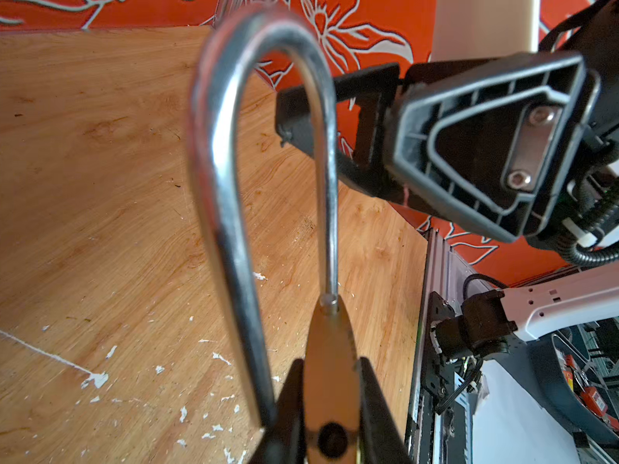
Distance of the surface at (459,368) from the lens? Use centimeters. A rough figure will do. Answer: The camera is 48 centimeters from the surface at (459,368).
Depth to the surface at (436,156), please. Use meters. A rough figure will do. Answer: Estimated at 0.07 meters.
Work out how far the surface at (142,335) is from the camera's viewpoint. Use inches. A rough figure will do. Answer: Roughly 11 inches.
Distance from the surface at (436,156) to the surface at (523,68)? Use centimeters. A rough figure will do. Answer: They're about 4 centimeters apart.
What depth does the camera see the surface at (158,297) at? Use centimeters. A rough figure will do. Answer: I'd say 29 centimeters.
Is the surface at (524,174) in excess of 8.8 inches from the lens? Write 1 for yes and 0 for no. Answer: 0
